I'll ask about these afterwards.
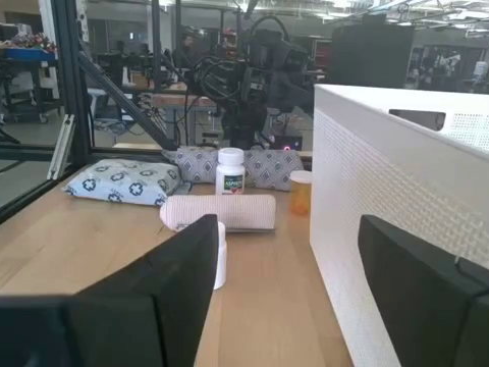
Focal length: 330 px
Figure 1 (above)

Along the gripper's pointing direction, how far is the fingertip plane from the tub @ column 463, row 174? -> 0.038 metres
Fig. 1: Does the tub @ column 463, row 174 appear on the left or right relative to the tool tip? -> right
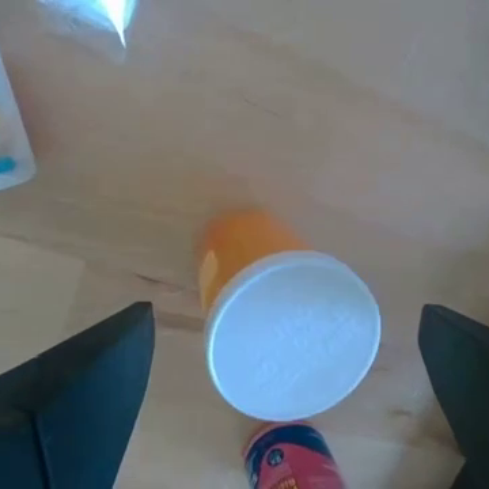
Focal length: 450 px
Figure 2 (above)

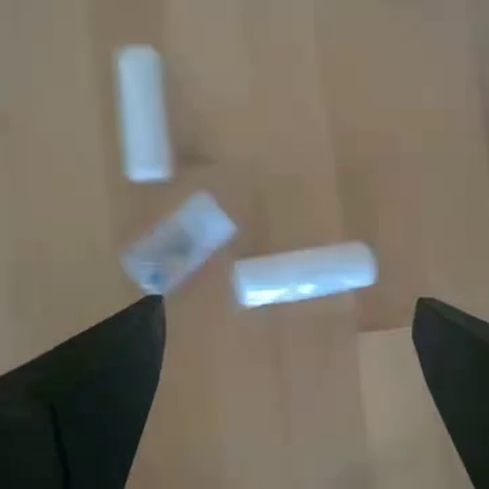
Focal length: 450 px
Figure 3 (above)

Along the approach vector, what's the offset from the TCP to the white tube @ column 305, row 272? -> 0.133 metres
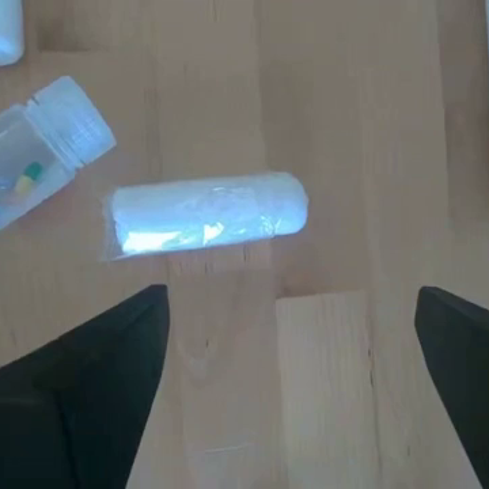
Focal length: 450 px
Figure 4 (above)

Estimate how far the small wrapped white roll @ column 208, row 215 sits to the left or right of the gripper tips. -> 0.026 metres left
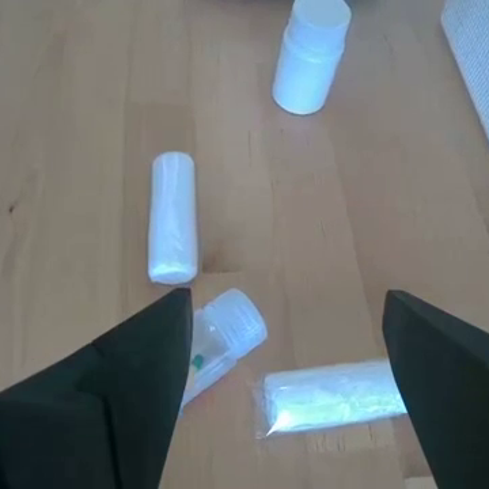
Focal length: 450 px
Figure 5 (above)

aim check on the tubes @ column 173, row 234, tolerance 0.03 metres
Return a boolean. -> false
